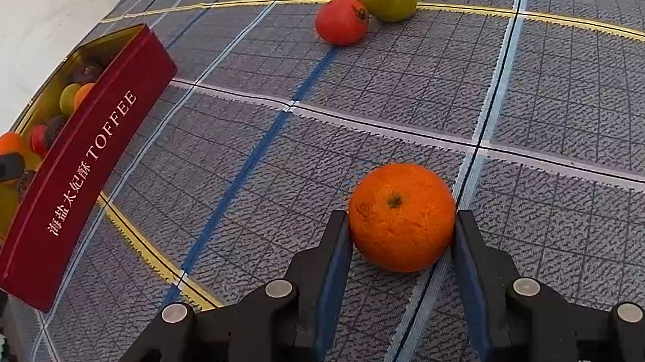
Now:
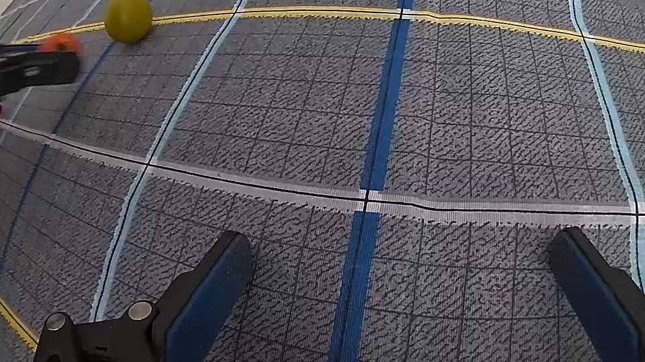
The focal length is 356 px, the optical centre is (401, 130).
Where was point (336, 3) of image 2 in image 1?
[616, 23]
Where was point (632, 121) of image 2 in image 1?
out of view
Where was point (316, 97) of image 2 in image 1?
[637, 104]
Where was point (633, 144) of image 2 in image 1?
out of view
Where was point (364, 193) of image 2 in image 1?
out of view
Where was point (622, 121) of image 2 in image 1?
out of view
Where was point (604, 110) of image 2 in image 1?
out of view
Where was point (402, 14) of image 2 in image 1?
out of view
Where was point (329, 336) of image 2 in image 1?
out of view
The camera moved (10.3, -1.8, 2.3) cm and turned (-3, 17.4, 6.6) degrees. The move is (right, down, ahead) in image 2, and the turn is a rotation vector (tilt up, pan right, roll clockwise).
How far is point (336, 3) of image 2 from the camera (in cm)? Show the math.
Match in image 1: (616, 23)
Lens distortion: too large to triangulate
Estimated depth ≈ 19.6 cm
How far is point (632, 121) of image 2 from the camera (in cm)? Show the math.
Match in image 1: out of view, so can't triangulate
Estimated depth ≈ 14.3 cm
